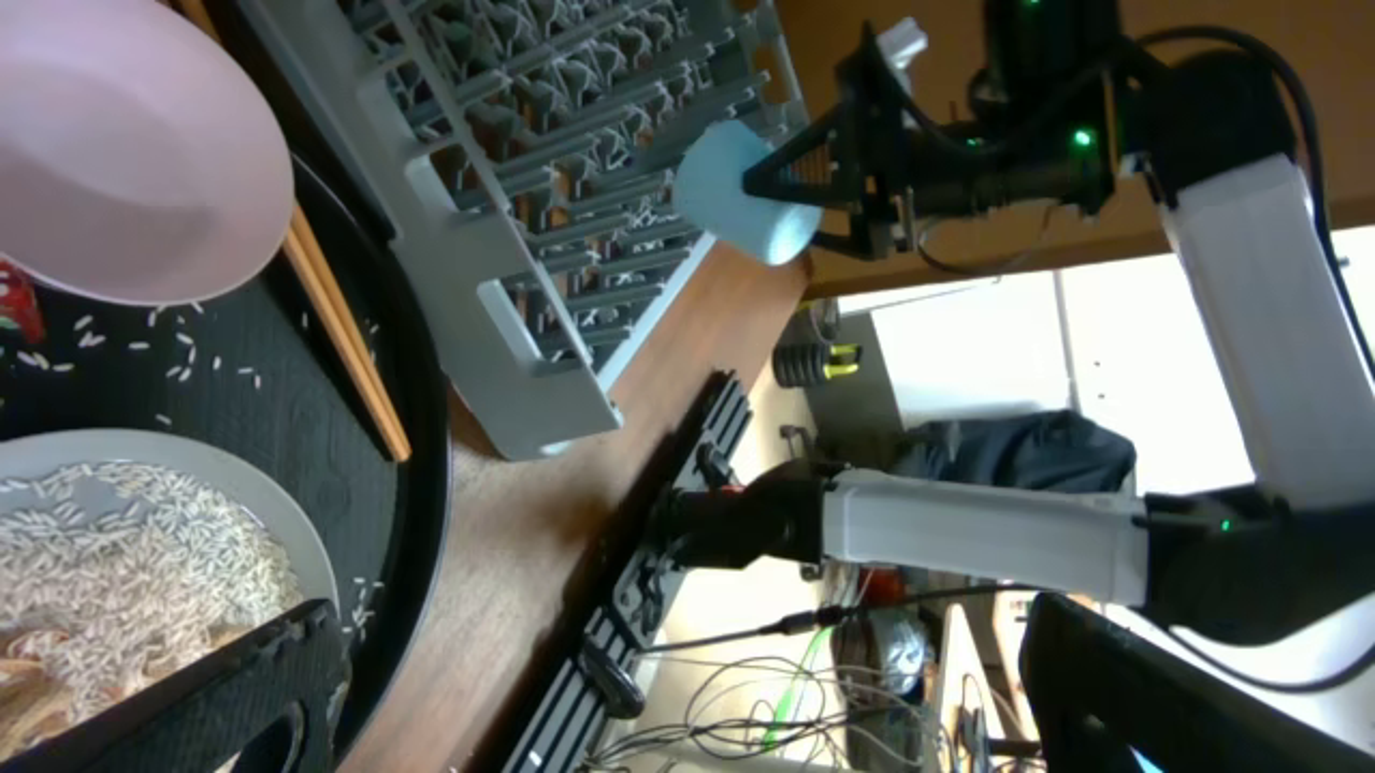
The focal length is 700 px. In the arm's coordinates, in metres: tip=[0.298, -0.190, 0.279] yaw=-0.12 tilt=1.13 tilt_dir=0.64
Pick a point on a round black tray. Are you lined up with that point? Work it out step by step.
Round black tray: at (293, 421)
Spot straight below the gripper: (18, 567)
Error right in the image ≈ 0.095 m
Error up in the image ≈ 0.067 m
Image right, in the arm's axes = (cos(yaw), sin(yaw)) = (cos(-0.12), sin(-0.12)) = (0.993, -0.120)
Image up, in the arm's axes = (-sin(yaw), cos(yaw)) = (0.120, 0.993)
Move = error right × image right + error up × image up = 0.095 × (0.993, -0.120) + 0.067 × (0.120, 0.993) = (0.102, 0.055) m
Target = tip + move = (0.298, -0.190) + (0.102, 0.055) = (0.400, -0.135) m
Length of the move = √(0.102² + 0.055²) = 0.116 m
Lined up (within 0.02 m)? 0.116 ≥ 0.02, so no
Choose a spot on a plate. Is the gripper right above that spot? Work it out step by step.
Plate: at (35, 454)
Spot straight below the gripper: (18, 567)
Error right in the image ≈ -0.005 m, after correcting for the viewing angle (in raw pixels, the point is right of the landing spot)
Error up in the image ≈ 0.040 m
Image right, in the arm's axes = (cos(yaw), sin(yaw)) = (cos(-0.12), sin(-0.12)) = (0.993, -0.120)
Image up, in the arm's axes = (-sin(yaw), cos(yaw)) = (0.120, 0.993)
Move = error right × image right + error up × image up = -0.005 × (0.993, -0.120) + 0.040 × (0.120, 0.993) = (0.000, 0.040) m
Target = tip + move = (0.298, -0.190) + (0.000, 0.040) = (0.298, -0.150) m
Length of the move = √(0.000² + 0.040²) = 0.040 m
Lined up (within 0.02 m)? 0.040 ≥ 0.02, so no
